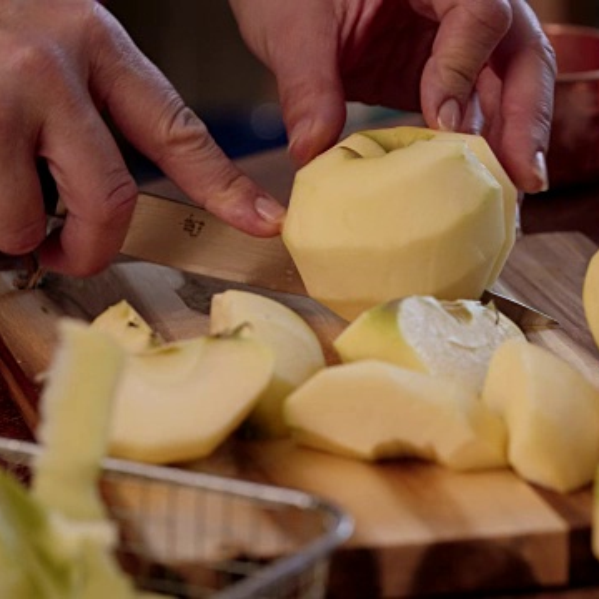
* **the knife camera depth (cm):** 81.0
